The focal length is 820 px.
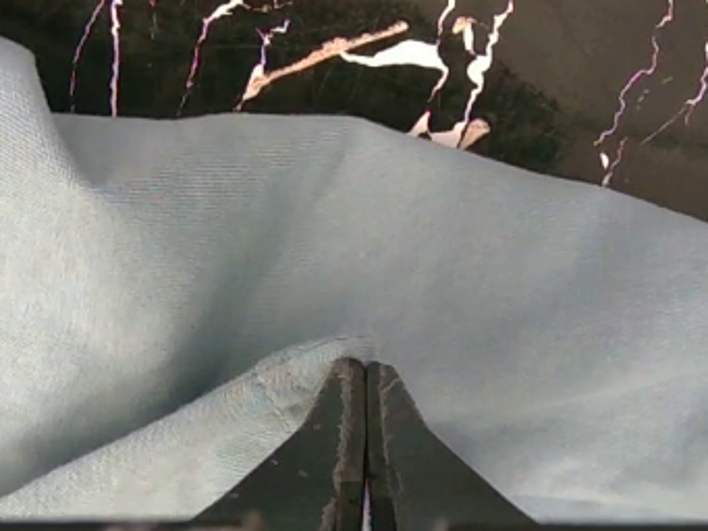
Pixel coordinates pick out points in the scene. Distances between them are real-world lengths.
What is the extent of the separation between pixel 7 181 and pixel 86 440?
56 millimetres

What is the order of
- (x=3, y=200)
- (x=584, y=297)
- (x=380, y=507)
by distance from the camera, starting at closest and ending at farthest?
1. (x=380, y=507)
2. (x=3, y=200)
3. (x=584, y=297)

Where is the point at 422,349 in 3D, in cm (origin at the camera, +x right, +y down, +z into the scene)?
(1.5, 1.9, 17.8)

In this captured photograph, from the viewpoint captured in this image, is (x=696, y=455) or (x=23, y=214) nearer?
(x=23, y=214)

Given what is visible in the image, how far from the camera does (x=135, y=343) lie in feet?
0.534

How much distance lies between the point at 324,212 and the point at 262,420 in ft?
0.145

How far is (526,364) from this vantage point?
0.593 ft

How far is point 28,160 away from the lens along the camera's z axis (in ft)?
0.487

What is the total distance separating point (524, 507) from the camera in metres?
0.190

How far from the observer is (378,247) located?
174 millimetres

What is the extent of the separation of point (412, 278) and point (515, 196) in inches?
1.14

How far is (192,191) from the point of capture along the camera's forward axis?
0.522 feet

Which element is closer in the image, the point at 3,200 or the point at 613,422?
the point at 3,200

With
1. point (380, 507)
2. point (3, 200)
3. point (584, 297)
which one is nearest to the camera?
point (380, 507)

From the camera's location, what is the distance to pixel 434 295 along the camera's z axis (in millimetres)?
177

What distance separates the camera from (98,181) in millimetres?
153

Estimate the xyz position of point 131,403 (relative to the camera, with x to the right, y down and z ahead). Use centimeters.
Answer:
(-4.6, 2.8, 16.7)

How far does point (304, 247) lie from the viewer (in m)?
0.171

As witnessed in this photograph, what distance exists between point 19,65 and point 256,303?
0.064 meters

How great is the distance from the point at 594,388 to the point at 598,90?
0.220 feet

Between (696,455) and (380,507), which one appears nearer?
(380,507)

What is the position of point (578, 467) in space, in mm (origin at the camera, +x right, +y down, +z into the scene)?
(52, 47, 188)

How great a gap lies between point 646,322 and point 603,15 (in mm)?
68
